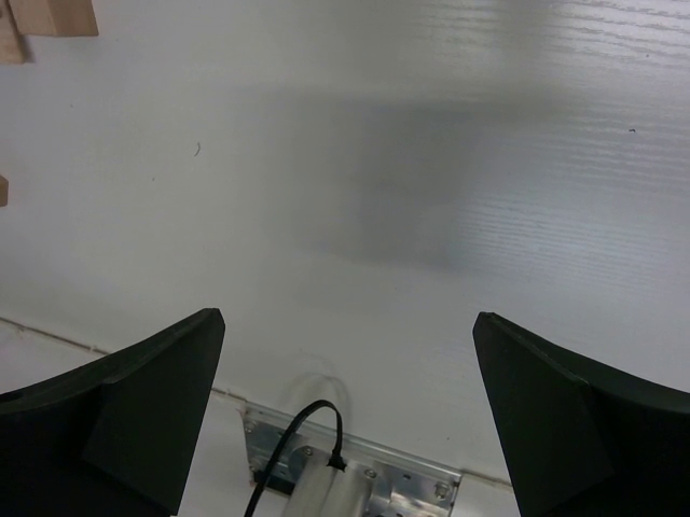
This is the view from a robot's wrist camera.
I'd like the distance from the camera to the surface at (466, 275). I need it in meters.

0.263

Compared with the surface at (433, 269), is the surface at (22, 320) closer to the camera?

No

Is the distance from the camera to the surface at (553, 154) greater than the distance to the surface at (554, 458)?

Yes

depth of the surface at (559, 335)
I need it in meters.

0.261

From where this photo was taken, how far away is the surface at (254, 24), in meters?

0.232

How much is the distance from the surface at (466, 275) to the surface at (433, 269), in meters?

0.020

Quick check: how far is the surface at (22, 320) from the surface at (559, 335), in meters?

0.536

